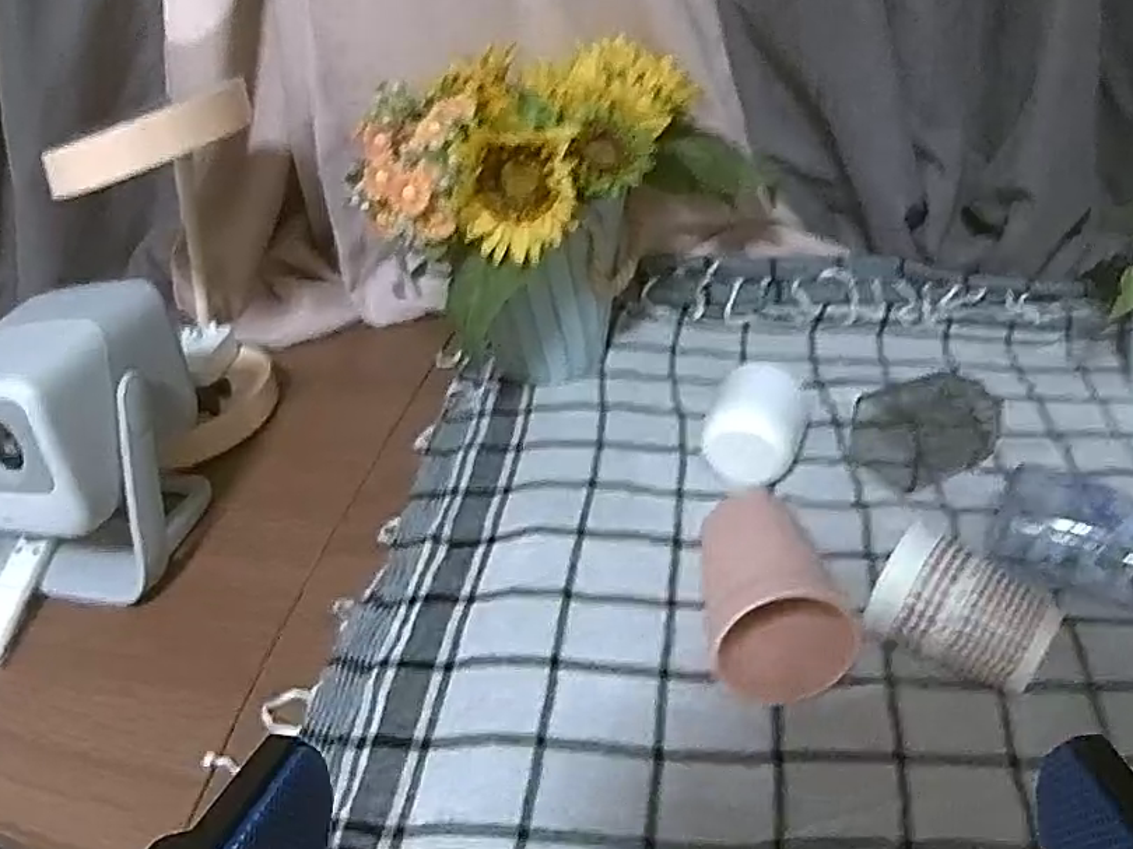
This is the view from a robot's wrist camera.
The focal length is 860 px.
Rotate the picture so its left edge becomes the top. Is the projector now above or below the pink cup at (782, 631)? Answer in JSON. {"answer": "above"}
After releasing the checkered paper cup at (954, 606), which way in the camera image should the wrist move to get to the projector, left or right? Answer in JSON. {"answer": "left"}
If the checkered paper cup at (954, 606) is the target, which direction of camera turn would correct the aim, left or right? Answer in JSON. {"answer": "right"}
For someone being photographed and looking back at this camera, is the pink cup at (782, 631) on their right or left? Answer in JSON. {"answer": "left"}
